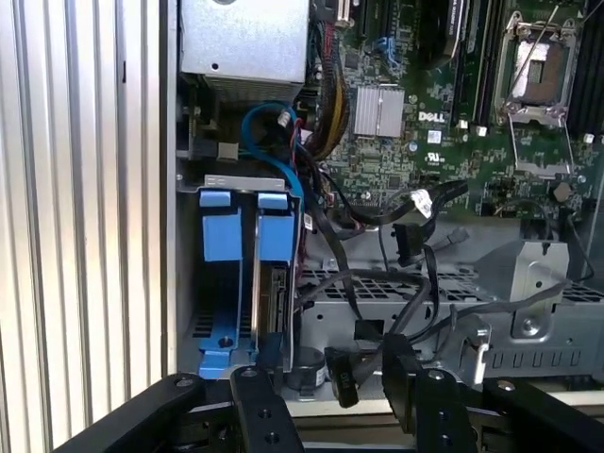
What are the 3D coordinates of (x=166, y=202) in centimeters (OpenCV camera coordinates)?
(-7.1, -1.5, 19.3)

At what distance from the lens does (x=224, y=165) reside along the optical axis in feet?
0.847

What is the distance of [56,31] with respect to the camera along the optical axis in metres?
0.318

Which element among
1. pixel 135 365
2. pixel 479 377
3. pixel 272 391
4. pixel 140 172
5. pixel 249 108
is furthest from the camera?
pixel 135 365

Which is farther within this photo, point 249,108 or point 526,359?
point 526,359

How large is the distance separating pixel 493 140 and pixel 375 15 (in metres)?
0.163

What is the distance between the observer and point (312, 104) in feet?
1.040

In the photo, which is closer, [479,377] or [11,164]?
[479,377]

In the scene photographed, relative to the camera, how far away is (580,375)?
333 millimetres

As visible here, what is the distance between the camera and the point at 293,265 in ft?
0.742

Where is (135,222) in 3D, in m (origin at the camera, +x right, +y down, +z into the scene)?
(-0.161, -0.008, 0.357)

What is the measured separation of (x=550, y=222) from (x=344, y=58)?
275mm

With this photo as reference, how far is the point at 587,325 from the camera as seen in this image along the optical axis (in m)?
0.323

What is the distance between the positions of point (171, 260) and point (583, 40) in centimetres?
42.3

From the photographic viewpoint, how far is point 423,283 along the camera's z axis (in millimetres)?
319

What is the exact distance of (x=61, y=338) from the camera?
14.48 inches

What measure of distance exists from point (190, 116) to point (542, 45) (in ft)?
1.115

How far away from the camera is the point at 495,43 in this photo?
0.336 metres

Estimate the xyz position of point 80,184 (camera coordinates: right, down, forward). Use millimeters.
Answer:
(-207, -43, 344)

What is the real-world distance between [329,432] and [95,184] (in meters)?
0.293

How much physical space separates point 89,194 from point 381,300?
0.282 m

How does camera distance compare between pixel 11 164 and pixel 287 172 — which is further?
pixel 11 164

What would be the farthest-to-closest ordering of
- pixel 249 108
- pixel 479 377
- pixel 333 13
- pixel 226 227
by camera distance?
1. pixel 333 13
2. pixel 249 108
3. pixel 479 377
4. pixel 226 227
